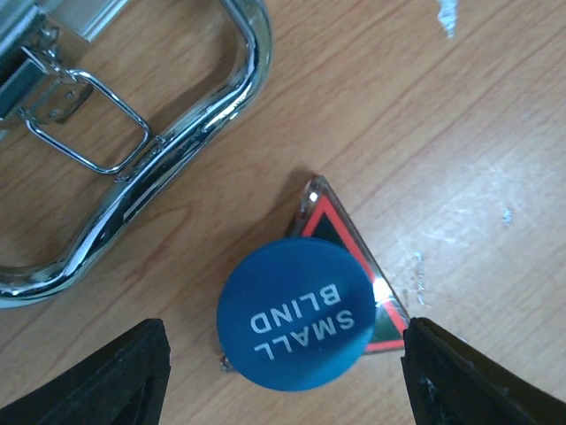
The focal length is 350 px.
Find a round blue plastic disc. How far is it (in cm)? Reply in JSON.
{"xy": [295, 318], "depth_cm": 10.1}
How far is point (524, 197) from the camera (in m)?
0.121
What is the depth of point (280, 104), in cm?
10.3
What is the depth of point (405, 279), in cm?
12.1
